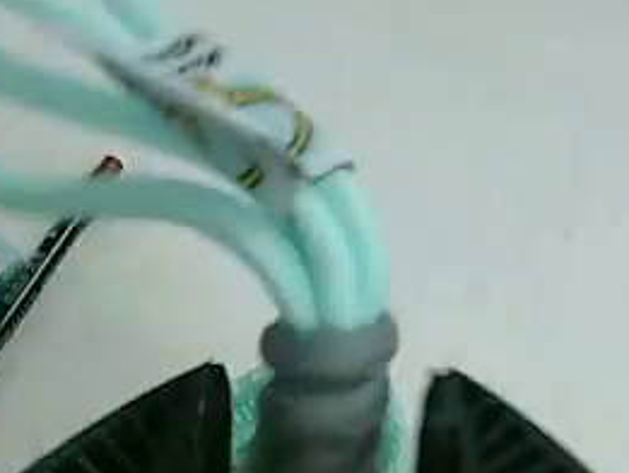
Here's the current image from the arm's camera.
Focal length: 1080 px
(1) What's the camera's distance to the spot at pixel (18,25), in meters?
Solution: 0.484m
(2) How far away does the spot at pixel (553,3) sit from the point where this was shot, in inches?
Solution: 19.0in
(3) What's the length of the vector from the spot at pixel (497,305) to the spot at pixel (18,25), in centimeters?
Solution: 24.6cm
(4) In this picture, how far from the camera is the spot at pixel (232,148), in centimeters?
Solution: 12.9cm
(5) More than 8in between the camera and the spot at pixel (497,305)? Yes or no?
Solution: yes
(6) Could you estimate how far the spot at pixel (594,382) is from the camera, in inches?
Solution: 15.6in
